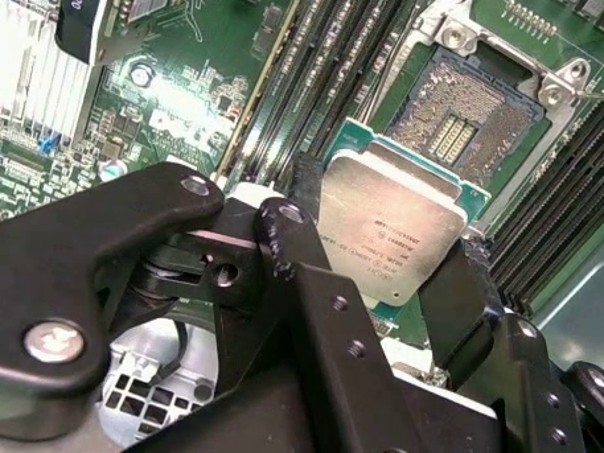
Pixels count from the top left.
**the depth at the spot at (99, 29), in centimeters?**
13.9 cm.

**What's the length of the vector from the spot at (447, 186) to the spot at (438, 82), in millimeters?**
74 mm.

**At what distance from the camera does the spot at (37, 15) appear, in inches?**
7.9 in.

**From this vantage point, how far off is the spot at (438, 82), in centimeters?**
20.2 cm.

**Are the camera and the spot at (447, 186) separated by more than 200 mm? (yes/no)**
No.

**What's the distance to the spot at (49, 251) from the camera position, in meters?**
0.076 m.

